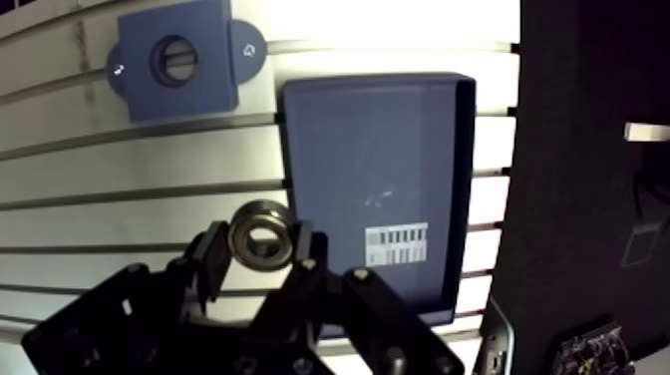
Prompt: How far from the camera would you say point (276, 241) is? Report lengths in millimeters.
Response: I'd say 177 millimeters.

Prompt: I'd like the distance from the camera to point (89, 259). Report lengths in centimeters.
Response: About 30.1 centimeters.

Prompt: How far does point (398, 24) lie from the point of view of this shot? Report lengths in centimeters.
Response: It's 23.9 centimeters away.

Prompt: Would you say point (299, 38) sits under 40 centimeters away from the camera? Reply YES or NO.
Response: YES

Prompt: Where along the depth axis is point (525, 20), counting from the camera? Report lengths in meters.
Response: I'd estimate 1.106 meters.

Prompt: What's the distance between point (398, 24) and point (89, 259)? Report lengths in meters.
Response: Roughly 0.329 meters.

